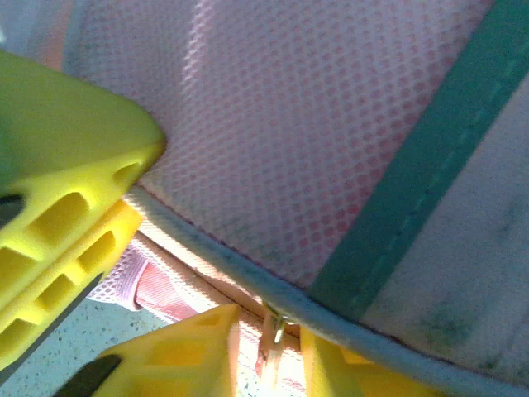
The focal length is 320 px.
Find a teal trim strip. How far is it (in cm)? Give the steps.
Location: (489, 69)
Edges: (406, 140), (457, 174)
Apparent span = √((457 - 406)² + (174 - 140)²) = 61 px
Real span ≈ 1.1 cm
Depth = focal length × real span / apparent span = 320 × 1.1 / 61 = 5.8 cm
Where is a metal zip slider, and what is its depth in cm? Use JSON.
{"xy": [270, 342], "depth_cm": 9.2}
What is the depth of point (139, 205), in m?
0.074
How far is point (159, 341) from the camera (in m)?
0.070
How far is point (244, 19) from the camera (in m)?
0.072
